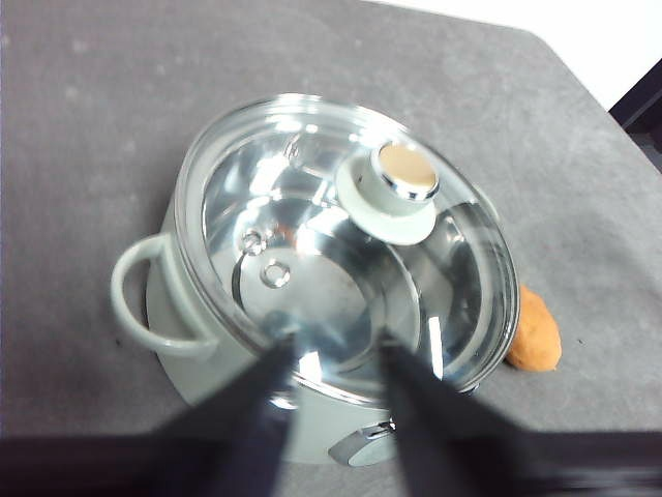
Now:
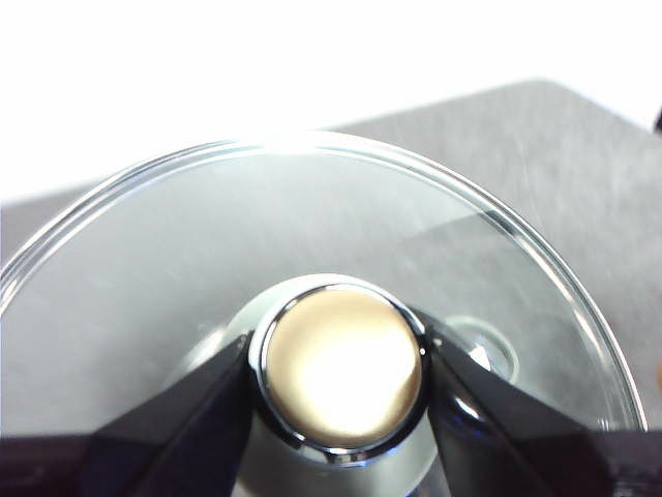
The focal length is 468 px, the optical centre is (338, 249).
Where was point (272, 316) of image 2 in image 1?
moved
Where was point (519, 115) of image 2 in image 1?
[510, 58]
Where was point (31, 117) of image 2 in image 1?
out of view
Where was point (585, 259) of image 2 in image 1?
[535, 194]
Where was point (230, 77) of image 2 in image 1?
out of view
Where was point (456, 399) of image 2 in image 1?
on the gripper
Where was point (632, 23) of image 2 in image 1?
[625, 15]
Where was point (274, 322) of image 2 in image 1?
moved
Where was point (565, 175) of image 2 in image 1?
[535, 123]
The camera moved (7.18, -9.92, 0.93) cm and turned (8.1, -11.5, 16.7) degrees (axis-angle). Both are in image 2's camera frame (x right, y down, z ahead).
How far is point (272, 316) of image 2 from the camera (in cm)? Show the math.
Same point in image 1: it moved, so can't triangulate
Depth ~ 11.0 cm
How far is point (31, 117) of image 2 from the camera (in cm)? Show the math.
Same point in image 1: out of view, so can't triangulate
Depth ~ 56.3 cm
